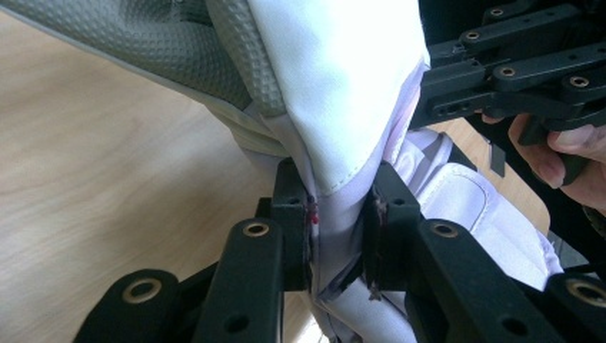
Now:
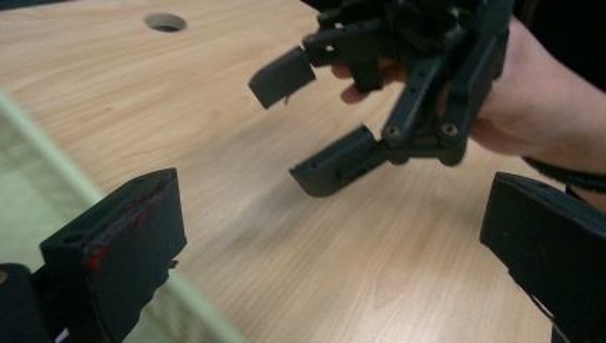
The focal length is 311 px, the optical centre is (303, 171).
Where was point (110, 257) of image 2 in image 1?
on the gripper
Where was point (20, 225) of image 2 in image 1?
out of view
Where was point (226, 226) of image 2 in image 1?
hidden
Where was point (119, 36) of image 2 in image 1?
out of view
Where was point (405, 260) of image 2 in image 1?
out of view
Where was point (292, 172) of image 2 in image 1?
moved
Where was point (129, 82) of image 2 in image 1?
out of view
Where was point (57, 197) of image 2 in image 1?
out of view
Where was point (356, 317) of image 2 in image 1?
out of view
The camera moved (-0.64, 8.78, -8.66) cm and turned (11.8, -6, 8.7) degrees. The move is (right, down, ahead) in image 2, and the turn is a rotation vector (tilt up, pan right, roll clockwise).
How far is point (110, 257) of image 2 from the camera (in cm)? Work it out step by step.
Match in image 1: it moves with the camera, so can't triangulate
Estimated depth ≈ 5.8 cm
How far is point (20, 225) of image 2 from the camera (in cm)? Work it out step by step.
Match in image 1: out of view, so can't triangulate
Estimated depth ≈ 19.6 cm
